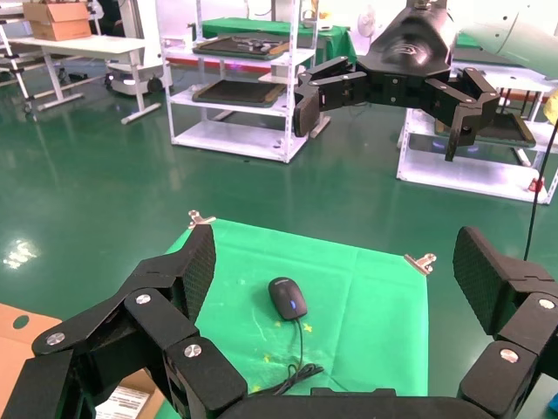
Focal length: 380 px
Give a pixel on the black mouse, and its distance along the optical axis in millimetres.
[288, 298], 730 mm
The surface at [332, 288]: less than 540 mm from camera?
No
Taking 1000 mm as the threshold, is the surface at [268, 329] beyond it from the camera?
No
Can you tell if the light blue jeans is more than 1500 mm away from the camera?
Not in frame
